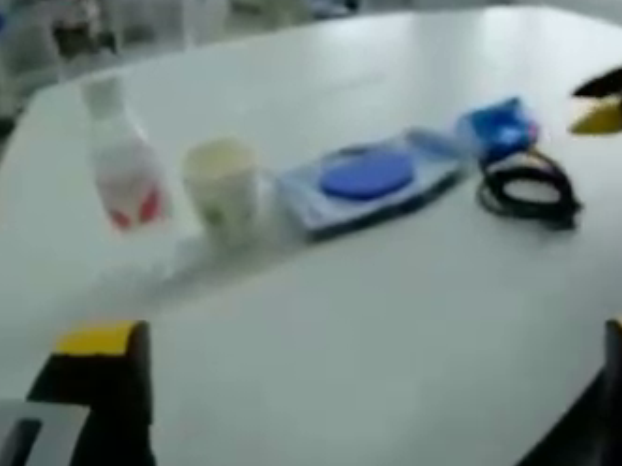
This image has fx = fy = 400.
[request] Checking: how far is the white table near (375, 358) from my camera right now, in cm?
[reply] 26.3 centimetres
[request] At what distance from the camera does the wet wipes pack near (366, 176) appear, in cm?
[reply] 41.5 centimetres
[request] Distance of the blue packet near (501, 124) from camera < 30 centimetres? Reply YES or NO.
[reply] NO
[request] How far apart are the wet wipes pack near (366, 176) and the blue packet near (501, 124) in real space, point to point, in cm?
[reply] 21.7 centimetres
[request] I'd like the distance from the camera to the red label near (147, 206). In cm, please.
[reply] 28.7 centimetres
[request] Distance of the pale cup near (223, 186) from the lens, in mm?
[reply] 313 millimetres
